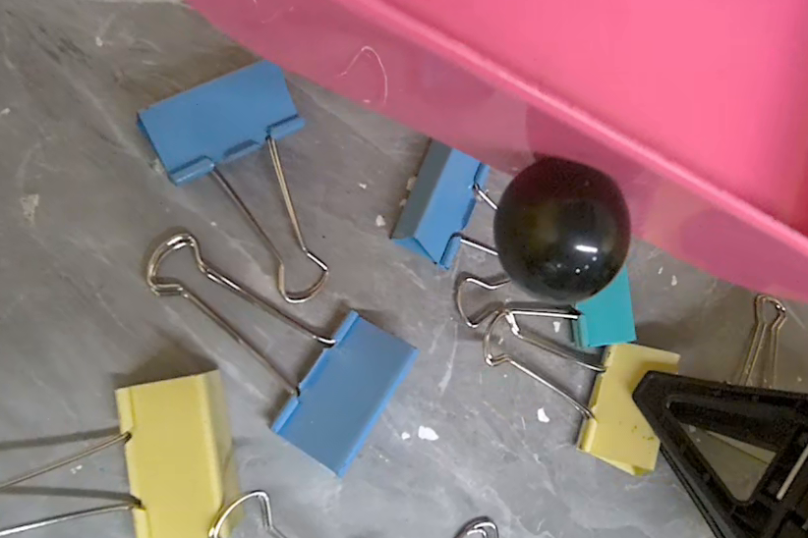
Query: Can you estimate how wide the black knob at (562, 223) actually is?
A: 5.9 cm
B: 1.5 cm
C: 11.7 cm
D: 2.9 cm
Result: D
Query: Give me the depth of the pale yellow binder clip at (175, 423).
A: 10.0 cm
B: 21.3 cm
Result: B
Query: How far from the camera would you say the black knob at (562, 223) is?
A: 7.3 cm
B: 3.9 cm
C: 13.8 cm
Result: C
